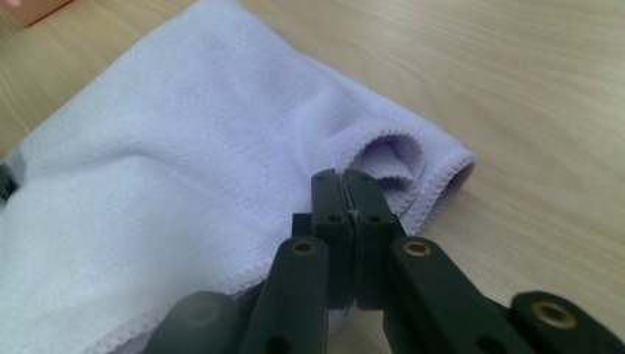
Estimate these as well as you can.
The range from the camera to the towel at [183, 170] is 5.9 in.
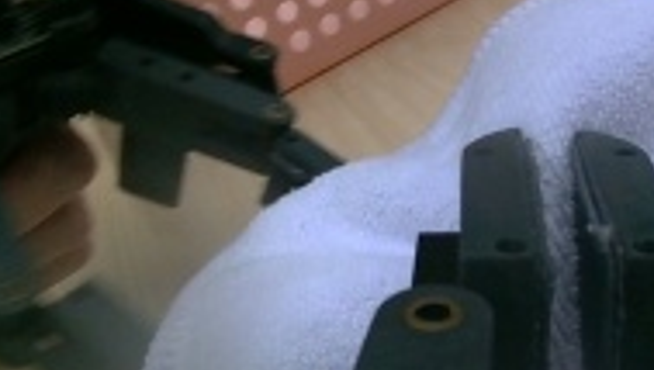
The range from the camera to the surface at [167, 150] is 8.1 in.
